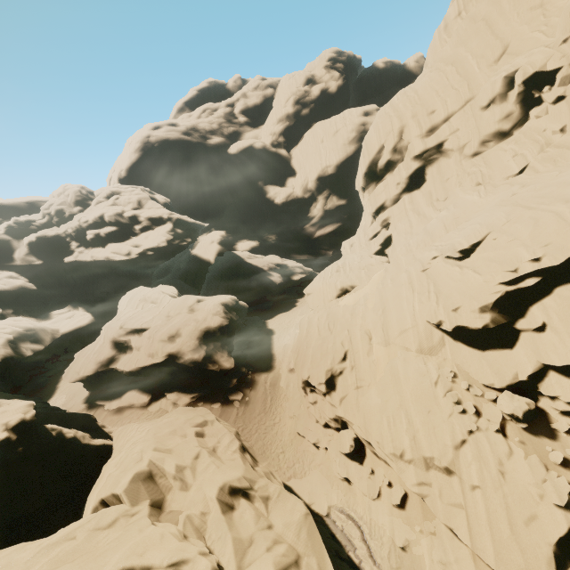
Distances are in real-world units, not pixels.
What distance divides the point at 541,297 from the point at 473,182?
47.9ft

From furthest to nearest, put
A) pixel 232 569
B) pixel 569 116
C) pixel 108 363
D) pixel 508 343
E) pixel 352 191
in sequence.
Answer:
pixel 352 191 → pixel 108 363 → pixel 569 116 → pixel 508 343 → pixel 232 569

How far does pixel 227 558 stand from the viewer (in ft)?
29.8

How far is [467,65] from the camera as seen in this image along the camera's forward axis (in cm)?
2694

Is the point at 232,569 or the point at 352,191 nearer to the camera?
the point at 232,569

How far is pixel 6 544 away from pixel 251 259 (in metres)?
45.0

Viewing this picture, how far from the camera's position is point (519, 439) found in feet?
40.0

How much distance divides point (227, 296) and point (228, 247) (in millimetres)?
44310

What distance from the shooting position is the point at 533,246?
43.4 ft

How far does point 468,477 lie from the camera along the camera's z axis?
12164 millimetres

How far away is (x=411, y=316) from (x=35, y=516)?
2157cm

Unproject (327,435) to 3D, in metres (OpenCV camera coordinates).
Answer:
(2.79, 9.96, 18.80)

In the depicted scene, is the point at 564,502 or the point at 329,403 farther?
the point at 329,403

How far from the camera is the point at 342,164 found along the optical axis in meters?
73.6

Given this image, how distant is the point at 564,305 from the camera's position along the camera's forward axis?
1229 cm

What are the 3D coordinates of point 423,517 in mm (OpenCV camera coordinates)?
(6496, 10923, 13367)

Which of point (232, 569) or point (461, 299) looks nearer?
point (232, 569)

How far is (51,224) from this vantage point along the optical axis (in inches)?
2111

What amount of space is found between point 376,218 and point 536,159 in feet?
66.3

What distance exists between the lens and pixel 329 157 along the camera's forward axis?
74750 millimetres

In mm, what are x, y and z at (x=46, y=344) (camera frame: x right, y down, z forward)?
(-29989, 7455, 35875)

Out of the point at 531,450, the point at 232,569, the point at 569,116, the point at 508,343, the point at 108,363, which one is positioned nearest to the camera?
the point at 232,569

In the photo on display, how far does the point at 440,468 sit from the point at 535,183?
17001 mm
